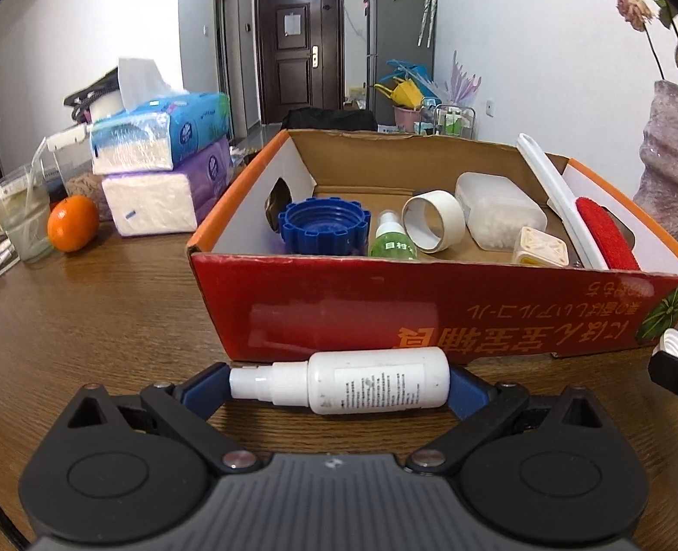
Query: Identify whichever of the counter at (99, 308) and the white spray bottle at (359, 381) lies farther from the camera.
Result: The counter
Query: How far is the spot at (369, 17) from where the picture was taken (cm)?
Result: Approx. 205.0 cm
Query: The green bottle at (391, 241) is how far from the camera (cm)?
Result: Approx. 20.9 cm
Query: Guess how far the red cardboard box at (424, 317) is from the lens. Use cm.
Result: Approx. 13.5 cm
Query: What's the camera depth reading for the brush at (605, 230) (cm)?
Result: Approx. 19.3 cm
Query: Work out whether the spot at (260, 358) or the spot at (186, 43) is the more distant one.
Result: The spot at (186, 43)
Query: between the spot at (257, 205) and the spot at (556, 381) which is further from camera
Result: The spot at (257, 205)
Query: How far is the spot at (515, 370) from where the picture was taken (cm)?
Result: Approx. 15.7 cm
